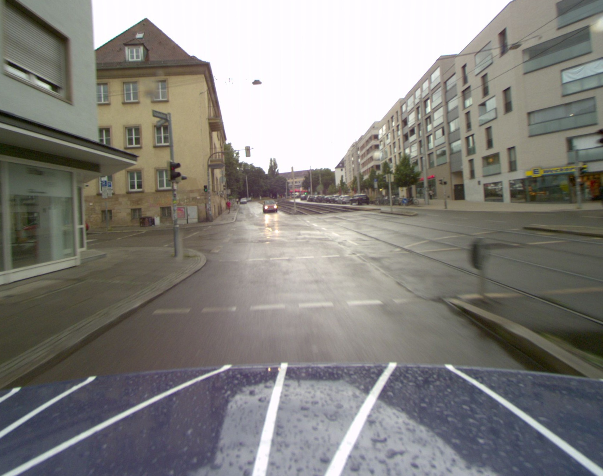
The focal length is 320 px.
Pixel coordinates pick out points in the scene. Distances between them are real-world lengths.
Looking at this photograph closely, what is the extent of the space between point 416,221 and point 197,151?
1882 centimetres

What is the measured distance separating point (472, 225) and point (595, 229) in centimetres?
378

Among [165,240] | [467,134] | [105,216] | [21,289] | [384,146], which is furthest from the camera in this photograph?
[384,146]

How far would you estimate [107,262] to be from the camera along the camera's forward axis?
29.1ft

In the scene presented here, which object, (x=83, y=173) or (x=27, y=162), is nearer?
(x=27, y=162)

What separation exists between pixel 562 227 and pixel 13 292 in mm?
14438

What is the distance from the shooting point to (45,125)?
264 inches

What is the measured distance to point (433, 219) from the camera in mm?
15990

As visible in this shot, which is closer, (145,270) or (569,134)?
(145,270)

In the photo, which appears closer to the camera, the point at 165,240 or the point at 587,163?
the point at 165,240

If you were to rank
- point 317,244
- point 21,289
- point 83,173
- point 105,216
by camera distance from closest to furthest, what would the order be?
point 21,289 → point 83,173 → point 317,244 → point 105,216

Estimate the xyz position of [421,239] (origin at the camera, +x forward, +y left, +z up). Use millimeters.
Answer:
(10342, -3714, 1)

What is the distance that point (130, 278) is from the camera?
7.02m

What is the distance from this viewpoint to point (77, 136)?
772 cm

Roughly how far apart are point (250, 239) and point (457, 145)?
38.0m

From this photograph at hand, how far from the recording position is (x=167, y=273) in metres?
7.68

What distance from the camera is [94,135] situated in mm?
8526

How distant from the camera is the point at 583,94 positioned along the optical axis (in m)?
26.1

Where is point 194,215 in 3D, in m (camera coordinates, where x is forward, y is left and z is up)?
(26.22, 8.99, 1.96)

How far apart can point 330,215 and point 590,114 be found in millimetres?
22476

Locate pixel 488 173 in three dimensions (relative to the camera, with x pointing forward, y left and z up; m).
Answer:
(35.78, -20.37, 7.27)

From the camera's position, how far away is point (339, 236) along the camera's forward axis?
12.2 meters

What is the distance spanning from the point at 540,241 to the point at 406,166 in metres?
33.2
